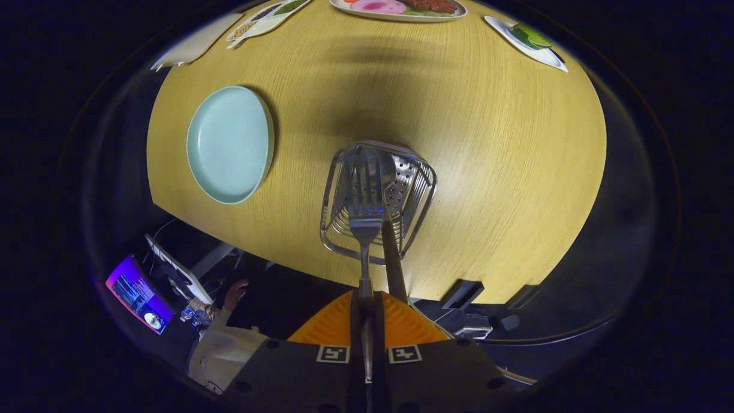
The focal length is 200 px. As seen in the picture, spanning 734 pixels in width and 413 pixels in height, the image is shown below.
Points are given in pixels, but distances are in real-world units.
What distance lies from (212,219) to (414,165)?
0.399 m

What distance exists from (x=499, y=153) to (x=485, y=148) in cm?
2.1

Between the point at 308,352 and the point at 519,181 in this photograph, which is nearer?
the point at 308,352

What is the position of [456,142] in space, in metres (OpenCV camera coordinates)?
(0.100, -0.085, 0.196)

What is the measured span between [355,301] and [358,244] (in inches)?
6.55

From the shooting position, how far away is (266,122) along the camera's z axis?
0.638 feet

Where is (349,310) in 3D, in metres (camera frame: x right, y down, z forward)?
(-0.011, 0.072, 0.103)

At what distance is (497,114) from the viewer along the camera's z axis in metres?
0.169

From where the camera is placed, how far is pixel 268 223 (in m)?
0.293

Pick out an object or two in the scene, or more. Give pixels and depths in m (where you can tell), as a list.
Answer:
- wire cutlery holder [405,190]
- pale-green round plate [230,143]: 0.233 m
- silver metal fork [364,224]: 0.151 m
- spoon [389,233]

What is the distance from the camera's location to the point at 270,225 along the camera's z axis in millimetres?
294

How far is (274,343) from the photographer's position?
5.7cm

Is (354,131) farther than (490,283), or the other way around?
(490,283)

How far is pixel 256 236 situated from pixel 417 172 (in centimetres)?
29.3

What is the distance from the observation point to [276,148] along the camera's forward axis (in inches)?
9.15

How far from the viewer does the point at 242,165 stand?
0.808ft

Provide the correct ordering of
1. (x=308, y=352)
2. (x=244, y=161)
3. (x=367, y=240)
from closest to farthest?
(x=308, y=352), (x=367, y=240), (x=244, y=161)

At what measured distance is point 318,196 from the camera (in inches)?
10.06
